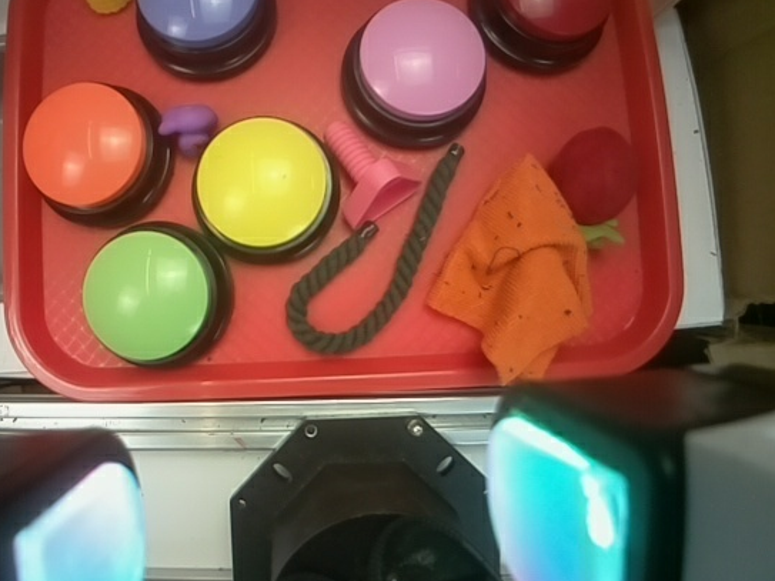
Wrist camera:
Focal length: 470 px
the red ball aperture needed: 4.5 cm
viewer distance to the red ball: 25.3 cm
